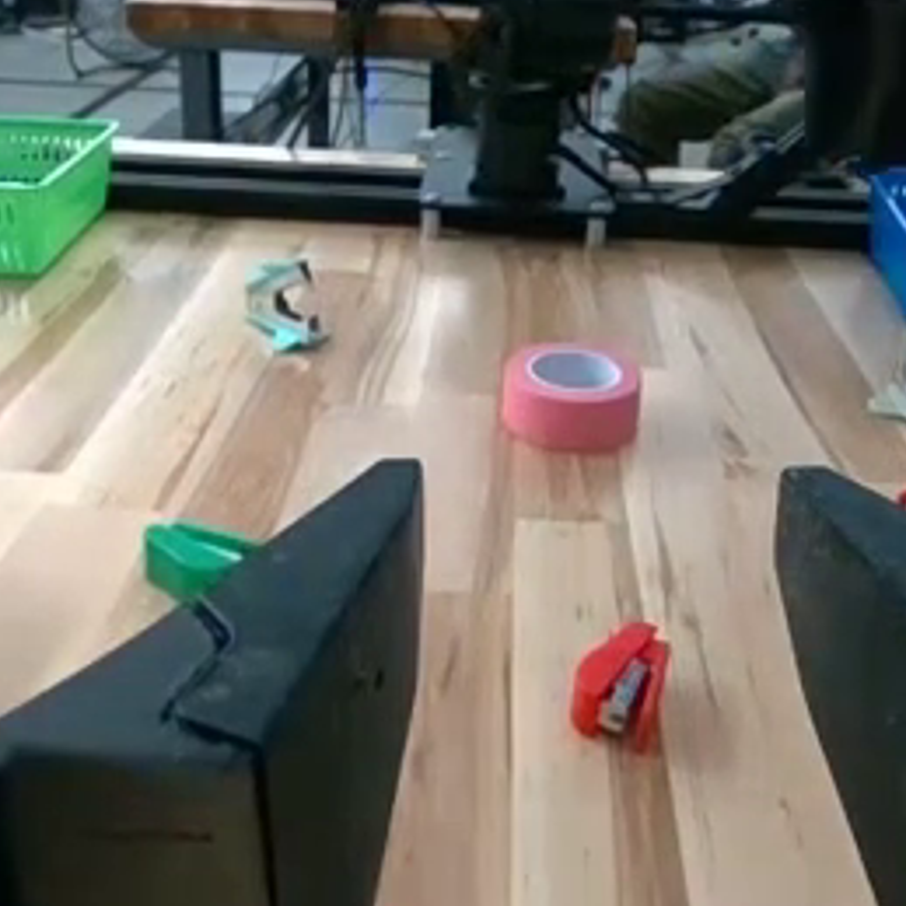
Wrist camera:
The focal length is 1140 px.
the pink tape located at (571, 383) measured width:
5.7 cm
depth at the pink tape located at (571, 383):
51.2 cm
